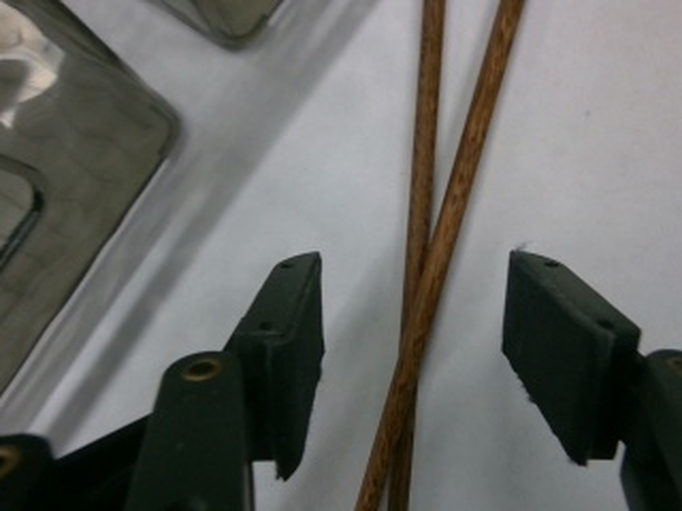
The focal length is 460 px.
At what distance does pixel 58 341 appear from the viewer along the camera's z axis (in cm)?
14.3

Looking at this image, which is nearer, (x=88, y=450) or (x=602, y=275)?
(x=88, y=450)

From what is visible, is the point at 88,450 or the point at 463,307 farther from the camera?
the point at 463,307

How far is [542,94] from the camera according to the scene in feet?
0.435

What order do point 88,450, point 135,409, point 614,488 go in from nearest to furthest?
point 88,450 < point 614,488 < point 135,409

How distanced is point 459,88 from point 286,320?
9.6 centimetres

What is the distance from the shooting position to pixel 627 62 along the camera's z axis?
13.0 centimetres

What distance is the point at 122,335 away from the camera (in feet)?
0.462

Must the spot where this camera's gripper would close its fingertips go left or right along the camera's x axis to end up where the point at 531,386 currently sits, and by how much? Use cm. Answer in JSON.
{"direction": "right", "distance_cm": 1.8}

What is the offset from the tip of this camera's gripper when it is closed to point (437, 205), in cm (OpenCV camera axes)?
(1.0, -2.2, 2.0)

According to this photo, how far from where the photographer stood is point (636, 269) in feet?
0.401

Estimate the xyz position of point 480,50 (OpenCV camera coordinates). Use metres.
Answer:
(0.042, -0.062, 0.137)

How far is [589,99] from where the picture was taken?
0.130m

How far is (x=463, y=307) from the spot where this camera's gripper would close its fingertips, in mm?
23

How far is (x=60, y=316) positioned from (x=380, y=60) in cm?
12.3

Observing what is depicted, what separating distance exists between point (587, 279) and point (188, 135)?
4.94 inches

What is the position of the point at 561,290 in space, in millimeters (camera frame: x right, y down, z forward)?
(38, 6, 78)

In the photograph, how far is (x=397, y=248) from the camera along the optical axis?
133mm

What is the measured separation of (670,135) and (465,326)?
81mm

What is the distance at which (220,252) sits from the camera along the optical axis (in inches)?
5.52

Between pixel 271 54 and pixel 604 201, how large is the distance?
109 millimetres

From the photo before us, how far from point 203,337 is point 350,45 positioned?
0.099 m

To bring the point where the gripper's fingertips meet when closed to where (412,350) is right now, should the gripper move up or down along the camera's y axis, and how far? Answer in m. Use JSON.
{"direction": "down", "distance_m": 0.018}

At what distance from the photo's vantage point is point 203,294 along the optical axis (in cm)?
13.9

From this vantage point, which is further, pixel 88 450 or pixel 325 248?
pixel 325 248

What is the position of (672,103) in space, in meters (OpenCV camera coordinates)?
(0.096, -0.044, 0.127)

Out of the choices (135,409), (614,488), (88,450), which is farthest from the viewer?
(135,409)
